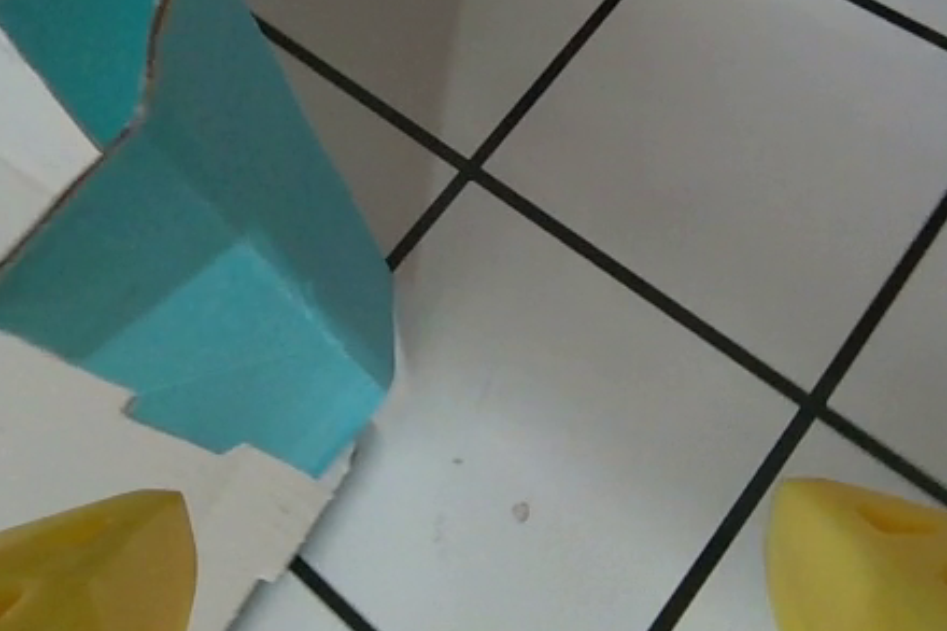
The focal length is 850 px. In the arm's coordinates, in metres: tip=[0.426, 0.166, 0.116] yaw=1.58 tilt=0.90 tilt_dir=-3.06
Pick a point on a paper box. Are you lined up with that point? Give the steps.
Paper box: at (37, 125)
Going straight down, the gripper lands at: (522, 568)
Gap right in the image ≈ -0.136 m
Gap up in the image ≈ 0.123 m
Image right, in the arm's axes = (cos(yaw), sin(yaw)) = (cos(1.58), sin(1.58)) = (-0.009, 1.000)
Image up, in the arm's axes = (-sin(yaw), cos(yaw)) = (-1.000, -0.009)
Move = gap right * image right + gap up * image up = -0.136 * (-0.009, 1.000) + 0.123 * (-1.000, -0.009) = (-0.122, -0.137) m
Goal = tip + move = (0.426, 0.166) + (-0.122, -0.137) = (0.304, 0.029) m
Length of the move = sqrt((-0.122)^2 + (-0.137)^2) = 0.183 m
Lined up (within 0.02 m)? 0.183 >= 0.02, so no
